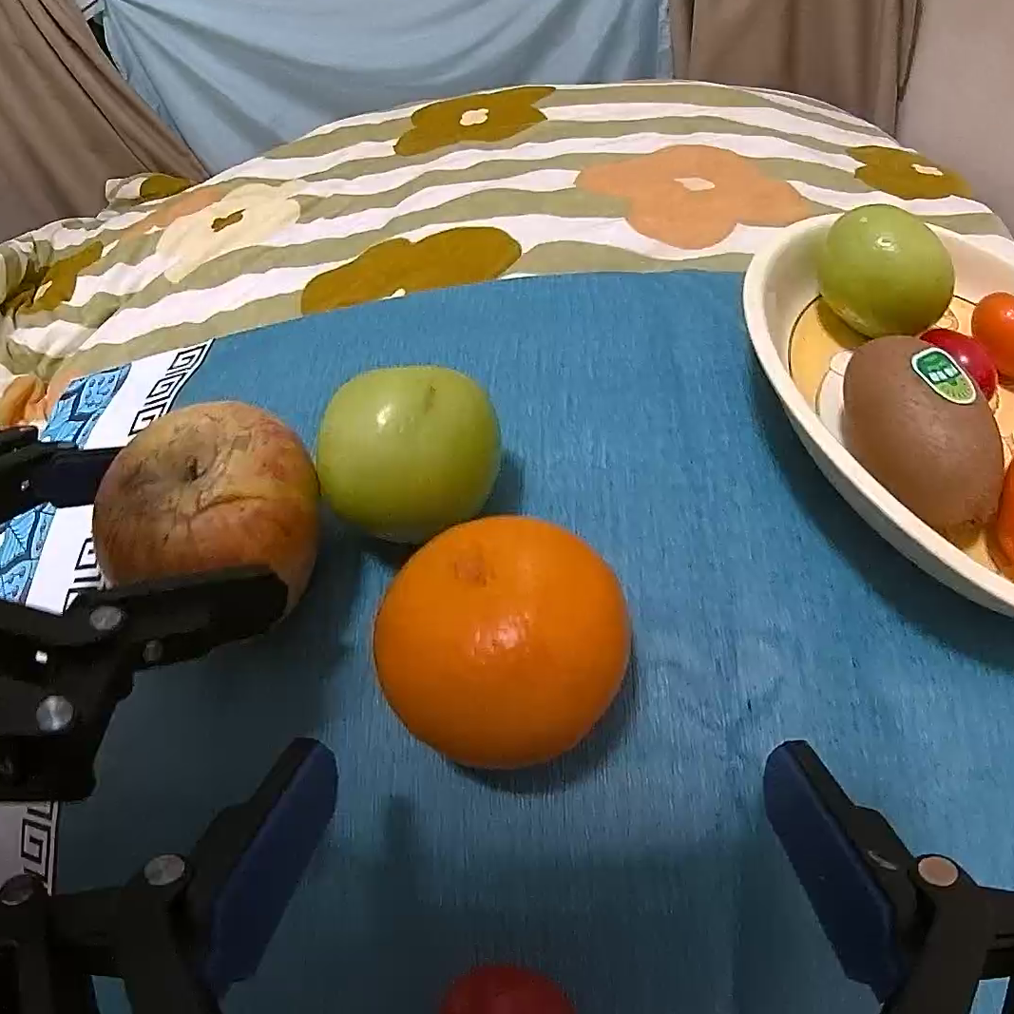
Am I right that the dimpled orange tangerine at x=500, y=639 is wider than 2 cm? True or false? True
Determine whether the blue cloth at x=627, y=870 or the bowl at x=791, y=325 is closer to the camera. The blue cloth
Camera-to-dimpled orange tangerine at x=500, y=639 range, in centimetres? 11.2 cm
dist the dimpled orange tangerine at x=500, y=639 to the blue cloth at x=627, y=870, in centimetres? 6.7 cm
